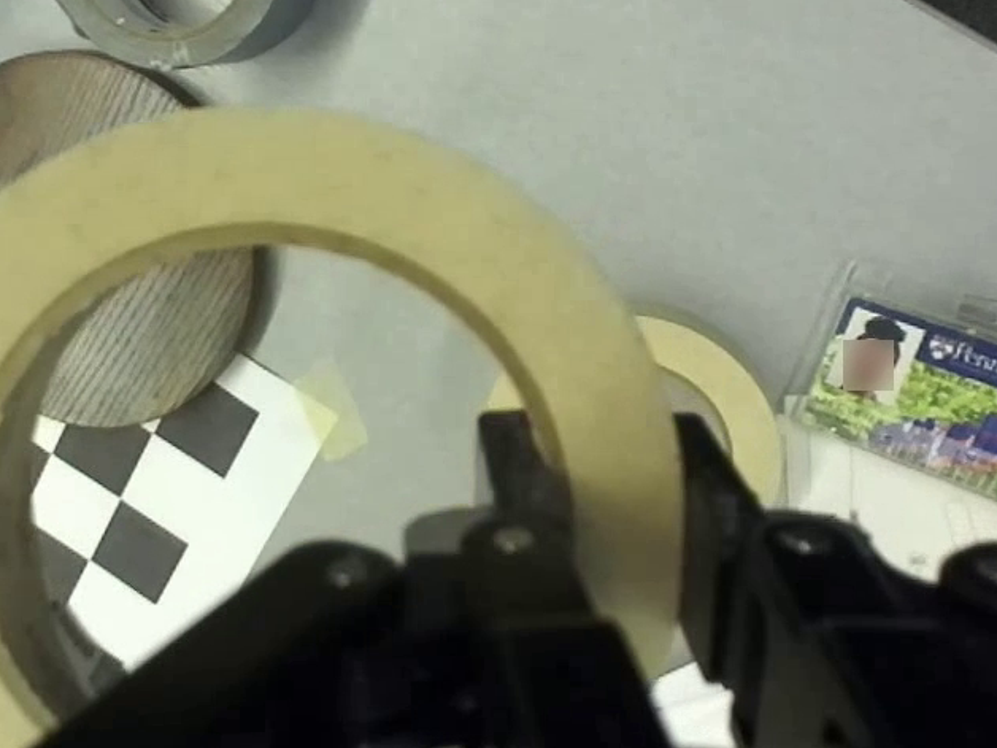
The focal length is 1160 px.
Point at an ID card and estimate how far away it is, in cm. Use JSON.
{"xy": [934, 396], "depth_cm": 43.8}
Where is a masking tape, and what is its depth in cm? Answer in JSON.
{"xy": [229, 177], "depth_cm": 14.9}
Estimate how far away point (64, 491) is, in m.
0.581
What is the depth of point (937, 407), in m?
0.438
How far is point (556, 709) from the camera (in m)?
0.092
